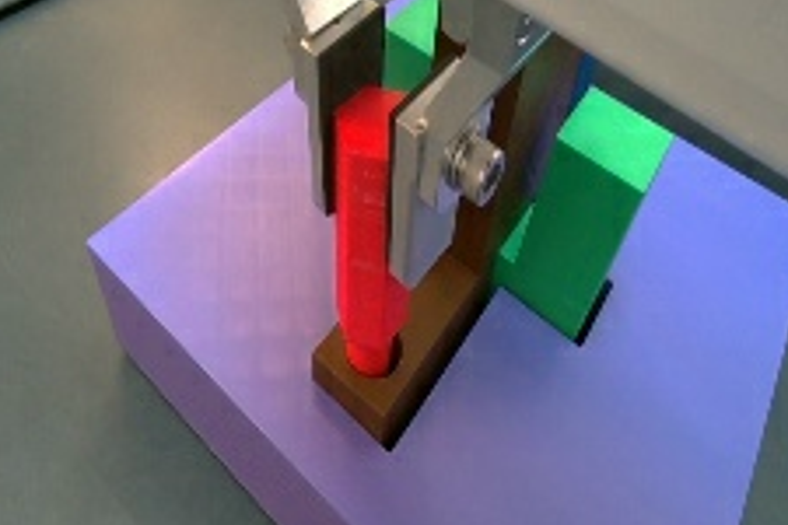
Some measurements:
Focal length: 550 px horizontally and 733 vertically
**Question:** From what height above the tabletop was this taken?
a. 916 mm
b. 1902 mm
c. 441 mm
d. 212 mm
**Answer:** d

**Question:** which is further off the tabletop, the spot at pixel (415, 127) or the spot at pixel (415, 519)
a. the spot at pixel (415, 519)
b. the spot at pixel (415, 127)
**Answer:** b

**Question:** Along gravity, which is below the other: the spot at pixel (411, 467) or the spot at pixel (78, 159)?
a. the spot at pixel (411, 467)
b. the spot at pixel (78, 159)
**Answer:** b

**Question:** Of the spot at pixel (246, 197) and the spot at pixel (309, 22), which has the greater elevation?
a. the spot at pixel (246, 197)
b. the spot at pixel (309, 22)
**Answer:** b

